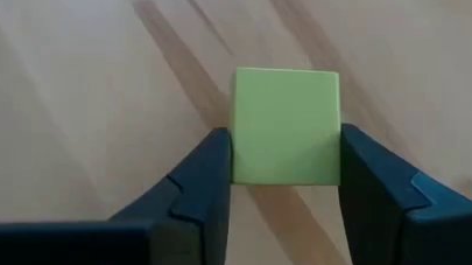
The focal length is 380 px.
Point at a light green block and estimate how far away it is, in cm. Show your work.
Location: (284, 99)
Opposite edges: (285, 70), (285, 183)
Span in the image = 183 - 70 = 113 px
Real span ≈ 3.0 cm
Distance from the camera = focal length * real span / span in the image = 380 * 3.0 / 113 = 10.1 cm
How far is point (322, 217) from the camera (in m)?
0.131
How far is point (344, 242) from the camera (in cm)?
8.2
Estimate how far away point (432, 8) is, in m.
0.142
